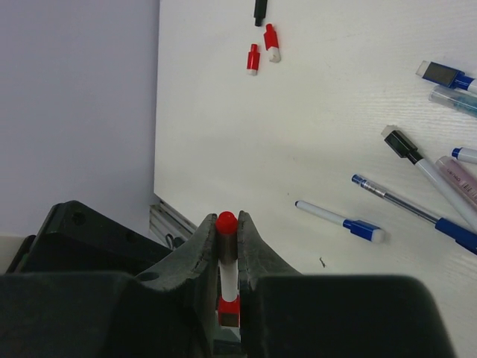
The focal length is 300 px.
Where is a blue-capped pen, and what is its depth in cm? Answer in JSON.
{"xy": [464, 238], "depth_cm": 21.3}
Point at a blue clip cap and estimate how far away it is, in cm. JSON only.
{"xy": [361, 229], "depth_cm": 28.0}
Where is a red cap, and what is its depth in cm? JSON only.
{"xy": [226, 223], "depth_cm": 12.7}
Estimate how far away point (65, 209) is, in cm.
16.9
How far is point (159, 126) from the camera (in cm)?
74.2
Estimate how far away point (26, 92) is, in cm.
61.2
